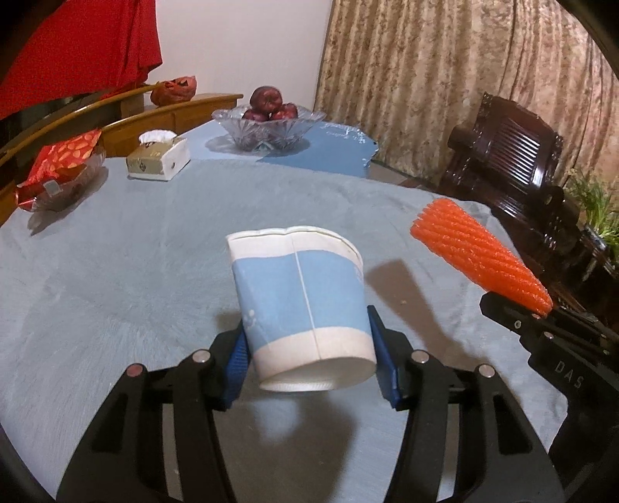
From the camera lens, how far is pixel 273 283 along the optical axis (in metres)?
0.096

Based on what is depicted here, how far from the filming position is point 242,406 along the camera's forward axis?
0.450ft

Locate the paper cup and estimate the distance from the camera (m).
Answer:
[302, 306], 0.088 m

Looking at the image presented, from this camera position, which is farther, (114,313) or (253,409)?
(114,313)

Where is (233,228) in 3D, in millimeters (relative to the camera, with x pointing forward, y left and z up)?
(280, 96, 32)

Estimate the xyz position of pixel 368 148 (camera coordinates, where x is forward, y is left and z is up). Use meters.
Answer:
(0.839, -0.220, 0.407)

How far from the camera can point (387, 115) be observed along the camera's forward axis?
1.795 m

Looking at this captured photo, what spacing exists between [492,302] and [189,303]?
247mm

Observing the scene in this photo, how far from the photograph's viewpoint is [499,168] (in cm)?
119.4

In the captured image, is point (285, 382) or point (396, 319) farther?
point (396, 319)

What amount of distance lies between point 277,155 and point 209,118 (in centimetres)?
89.1

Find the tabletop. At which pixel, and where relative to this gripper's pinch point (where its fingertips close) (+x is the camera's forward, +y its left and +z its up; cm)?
(135, 271), offset (7.9, 19.2, 1.6)

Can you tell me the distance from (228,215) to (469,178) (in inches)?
52.04

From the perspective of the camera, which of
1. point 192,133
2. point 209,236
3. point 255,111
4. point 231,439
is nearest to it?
point 231,439

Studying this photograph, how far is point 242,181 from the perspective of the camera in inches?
14.31

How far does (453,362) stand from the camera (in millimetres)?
172

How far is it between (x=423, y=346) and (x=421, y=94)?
2.119 metres

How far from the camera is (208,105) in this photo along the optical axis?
99.6 cm

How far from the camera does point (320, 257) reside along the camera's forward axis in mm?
107
